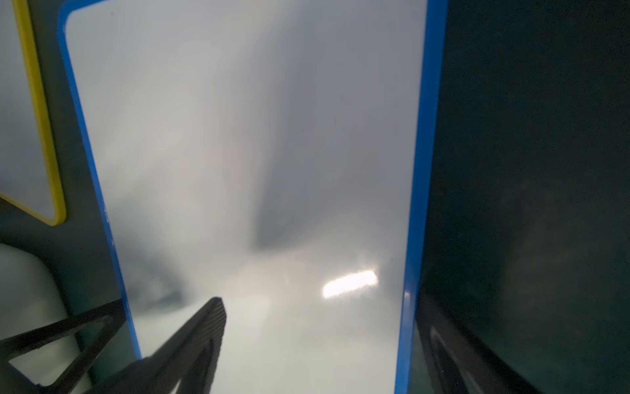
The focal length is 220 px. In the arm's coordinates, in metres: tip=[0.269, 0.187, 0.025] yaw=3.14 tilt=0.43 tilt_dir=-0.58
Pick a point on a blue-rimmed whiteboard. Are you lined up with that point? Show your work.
Blue-rimmed whiteboard: pixel (248, 107)
Where the gripper would land: (329, 284)
Error right in the picture ≈ -0.041 m
Error up in the picture ≈ 0.081 m
Picture right, in the arm's axes = (cos(yaw), sin(yaw)) = (cos(3.14), sin(3.14)) = (-1.000, 0.002)
Picture up, in the arm's axes = (-sin(yaw), cos(yaw)) = (-0.002, -1.000)
Move = error right · picture right + error up · picture up = -0.041 · (-1.000, 0.002) + 0.081 · (-0.002, -1.000) = (0.041, -0.081) m
New position = tip + move = (0.269, 0.187) + (0.041, -0.081) = (0.310, 0.106) m
Distance to move = √(0.041² + (-0.081)²) = 0.091 m
Lined up (within 0.02 m)? 0.091 ≥ 0.02, so no
